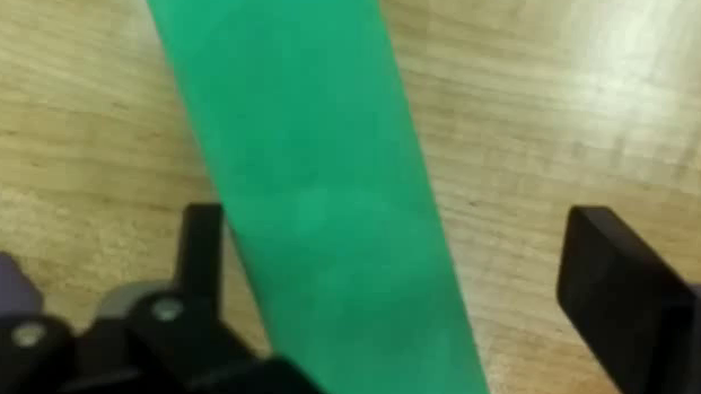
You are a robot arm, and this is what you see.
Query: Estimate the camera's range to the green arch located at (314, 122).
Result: 0.155 metres.
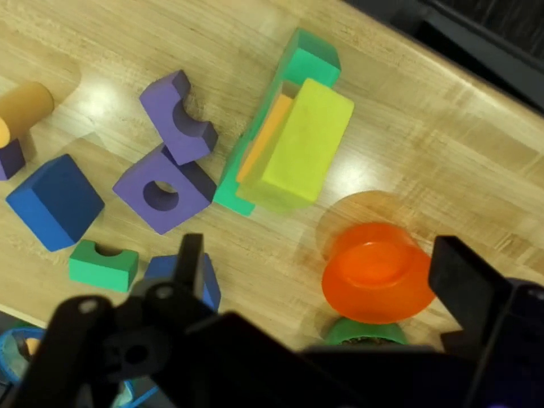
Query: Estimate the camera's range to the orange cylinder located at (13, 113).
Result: 0.357 metres.
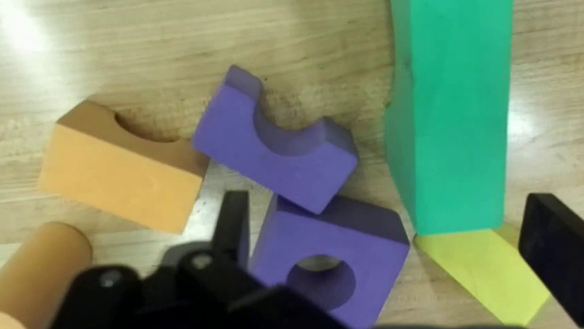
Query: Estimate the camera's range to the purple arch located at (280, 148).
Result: 0.252 metres.
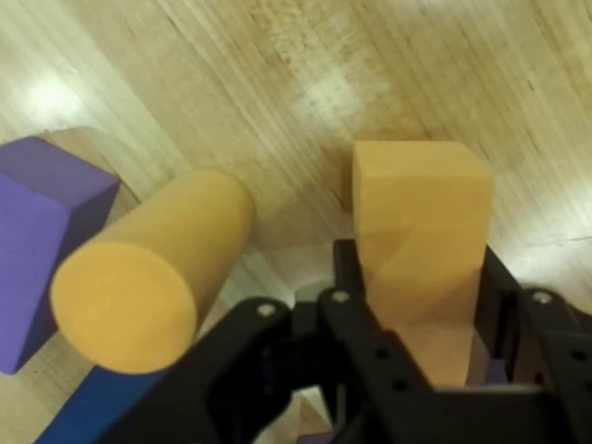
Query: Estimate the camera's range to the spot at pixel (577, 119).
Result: 0.171 metres.
